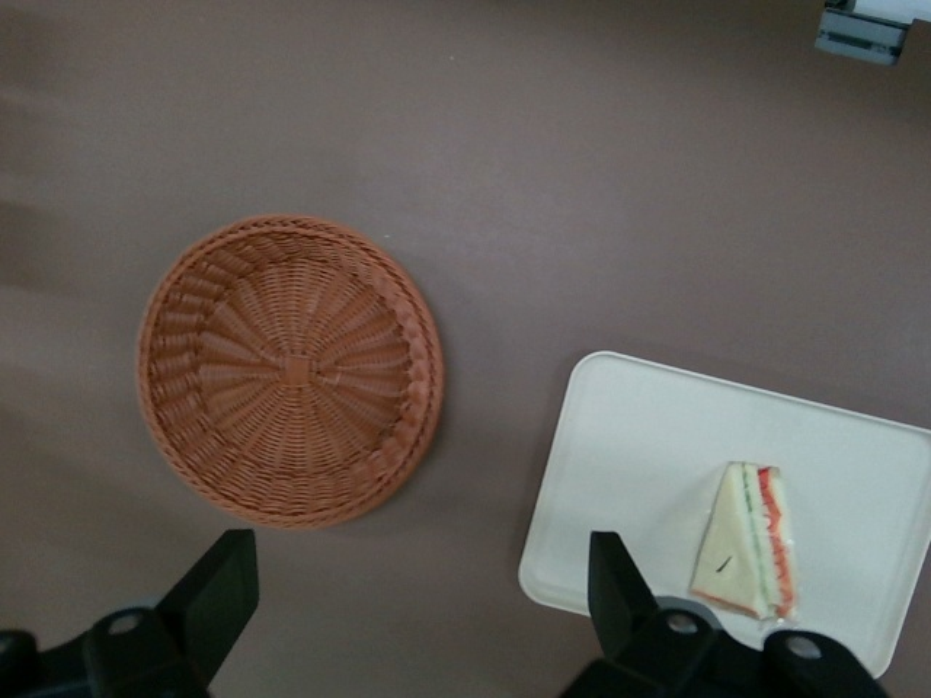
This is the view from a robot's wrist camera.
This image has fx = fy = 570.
<question>Would a negative result for the width of the triangular white-bread sandwich minus the width of the reddish-brown wicker basket near [293, 359] indicate a calculation mistake?</question>
<answer>No.</answer>
<question>If a lidar swept both from the same distance, which of the triangular white-bread sandwich or the reddish-brown wicker basket near [293, 359] would it hit with more beams?</question>
<answer>The reddish-brown wicker basket.</answer>
